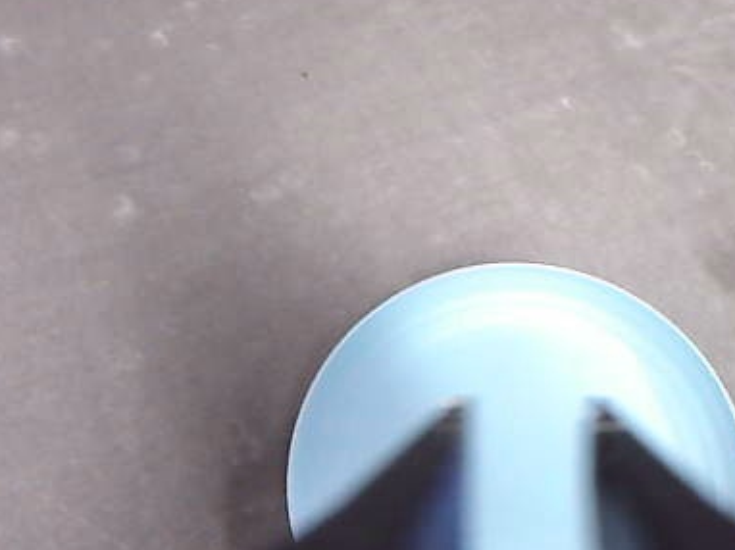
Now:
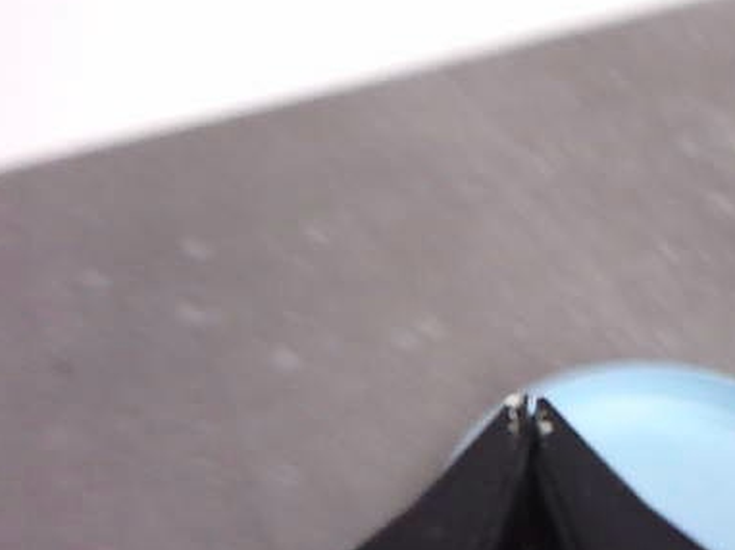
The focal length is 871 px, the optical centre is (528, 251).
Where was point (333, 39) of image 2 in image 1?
out of view
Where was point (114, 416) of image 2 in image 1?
out of view
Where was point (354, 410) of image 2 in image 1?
[206, 280]
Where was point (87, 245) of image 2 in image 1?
out of view
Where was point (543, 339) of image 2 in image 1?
[419, 202]
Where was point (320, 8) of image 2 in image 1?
out of view
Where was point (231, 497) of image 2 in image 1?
[67, 381]
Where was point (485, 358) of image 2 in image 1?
[355, 223]
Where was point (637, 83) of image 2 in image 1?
out of view
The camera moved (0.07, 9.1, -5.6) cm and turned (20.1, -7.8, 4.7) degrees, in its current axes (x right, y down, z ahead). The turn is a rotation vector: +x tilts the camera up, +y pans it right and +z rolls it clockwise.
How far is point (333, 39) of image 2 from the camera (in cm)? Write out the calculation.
In image 1: out of view, so can't triangulate
Estimated depth ≈ 79.9 cm
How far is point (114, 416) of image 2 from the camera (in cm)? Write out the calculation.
In image 1: out of view, so can't triangulate
Estimated depth ≈ 48.1 cm
